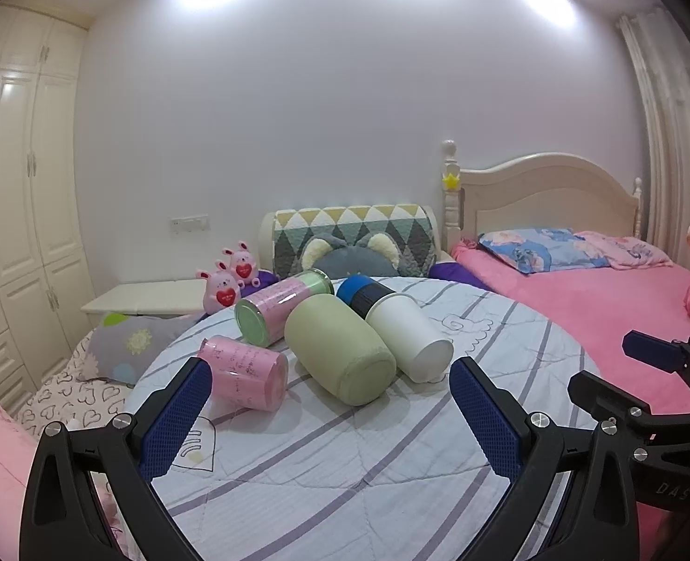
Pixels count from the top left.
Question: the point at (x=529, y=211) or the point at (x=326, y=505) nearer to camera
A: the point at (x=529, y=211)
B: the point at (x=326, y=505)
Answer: B

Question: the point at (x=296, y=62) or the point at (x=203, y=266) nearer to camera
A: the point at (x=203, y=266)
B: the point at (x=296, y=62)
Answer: B

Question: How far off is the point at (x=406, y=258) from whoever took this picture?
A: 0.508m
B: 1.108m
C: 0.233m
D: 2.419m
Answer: B

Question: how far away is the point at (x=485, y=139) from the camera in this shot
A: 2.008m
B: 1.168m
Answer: B

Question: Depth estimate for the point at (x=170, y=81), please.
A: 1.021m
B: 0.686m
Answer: A

